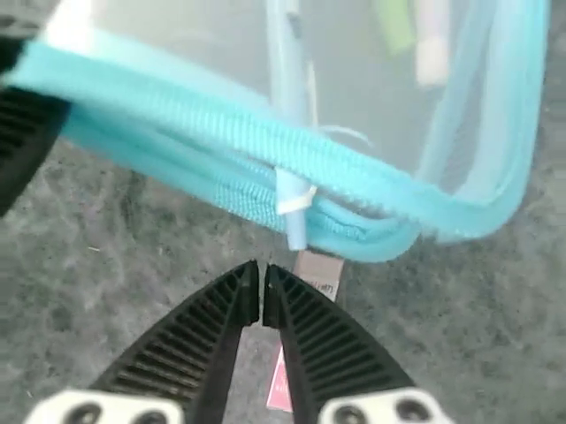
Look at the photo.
How far away from the viewer does the tan tag at pixel (317, 272) sit, in centimetres? Number only.
16.7
Checking: how far is the spot at (368, 24) from my camera right now, in centimetres? Number only.
17.0
What's the length of the vector from the spot at (60, 265) to the tan tag at pixel (317, 272), in centimetres? Number only.
10.3
Distance of the spot at (440, 337) from the lens, in centimetres? Number only.
16.9
Is the camera closer to the spot at (384, 402) than to the spot at (394, 114)? Reply YES or NO.
YES
